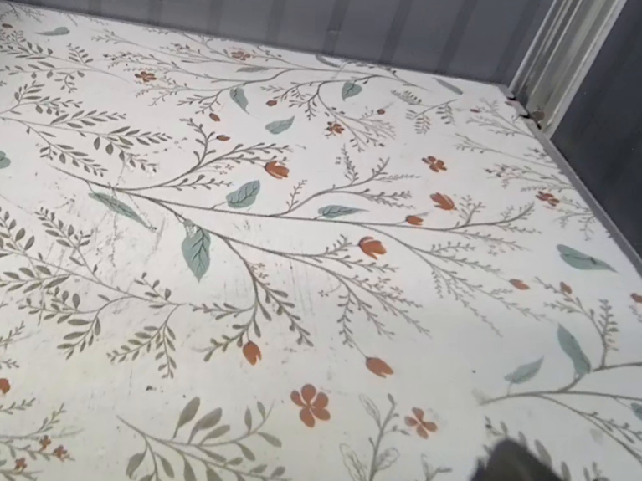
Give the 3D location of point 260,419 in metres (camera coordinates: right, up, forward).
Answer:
(-0.026, -0.065, 0.234)

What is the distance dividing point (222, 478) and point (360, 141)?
0.247m

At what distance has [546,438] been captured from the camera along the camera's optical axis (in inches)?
10.75

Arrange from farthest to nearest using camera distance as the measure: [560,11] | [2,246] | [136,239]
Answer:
[560,11] > [136,239] > [2,246]

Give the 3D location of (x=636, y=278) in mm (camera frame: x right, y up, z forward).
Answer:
(175, -16, 376)

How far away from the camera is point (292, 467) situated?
0.225 meters

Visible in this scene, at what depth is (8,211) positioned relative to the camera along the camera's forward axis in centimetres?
26.5

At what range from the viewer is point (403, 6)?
0.518 metres

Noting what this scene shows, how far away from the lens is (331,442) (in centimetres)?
23.8

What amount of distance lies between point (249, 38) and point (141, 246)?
303 mm

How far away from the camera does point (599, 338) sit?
1.081 feet

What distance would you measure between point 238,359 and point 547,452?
0.429 ft

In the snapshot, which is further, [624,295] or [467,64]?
[467,64]

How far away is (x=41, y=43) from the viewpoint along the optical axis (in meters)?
0.382

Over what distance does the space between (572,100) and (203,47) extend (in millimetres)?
342

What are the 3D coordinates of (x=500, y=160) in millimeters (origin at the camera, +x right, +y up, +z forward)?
(123, 57, 435)

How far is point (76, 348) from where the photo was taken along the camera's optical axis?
0.227m

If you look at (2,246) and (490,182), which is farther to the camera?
(490,182)

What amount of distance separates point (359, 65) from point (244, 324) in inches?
11.71

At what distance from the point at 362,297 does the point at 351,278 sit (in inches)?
0.45

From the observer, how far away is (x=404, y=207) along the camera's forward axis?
363 mm

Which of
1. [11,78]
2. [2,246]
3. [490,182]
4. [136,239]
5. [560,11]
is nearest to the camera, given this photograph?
[2,246]

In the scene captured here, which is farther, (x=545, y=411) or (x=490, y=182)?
(x=490, y=182)
